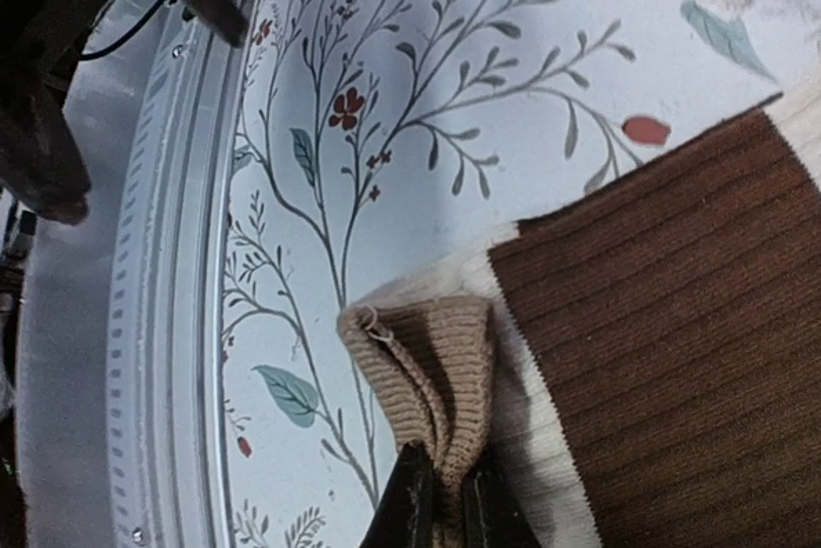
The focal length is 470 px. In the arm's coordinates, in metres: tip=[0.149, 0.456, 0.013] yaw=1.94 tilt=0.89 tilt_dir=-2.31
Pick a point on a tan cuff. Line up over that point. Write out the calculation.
Tan cuff: pixel (429, 367)
Spot straight below the gripper: (466, 454)
Offset right in the picture ~ 0.000 m
Offset up in the picture ~ 0.020 m
Picture right, in the arm's axes = (cos(yaw), sin(yaw)) = (cos(1.94), sin(1.94)) = (-0.361, 0.933)
Picture up, in the arm's axes = (-sin(yaw), cos(yaw)) = (-0.933, -0.361)
Move = offset right * picture right + offset up * picture up = 0.000 * (-0.361, 0.933) + 0.020 * (-0.933, -0.361) = (-0.019, -0.007) m
Goal = tip + move = (0.149, 0.456) + (-0.019, -0.007) = (0.130, 0.449) m
Length of the move = sqrt((-0.019)**2 + (-0.007)**2) = 0.02025 m
Lined up already (within 0.02 m)? 0.02025 >= 0.02, so no
